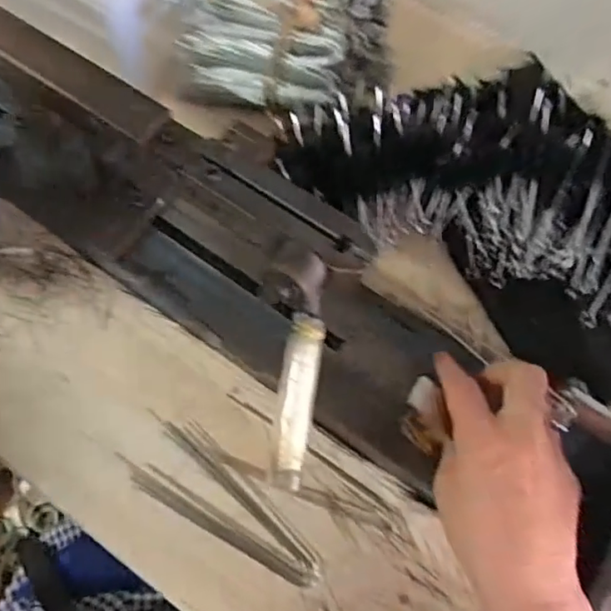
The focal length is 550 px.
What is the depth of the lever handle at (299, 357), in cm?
29.4
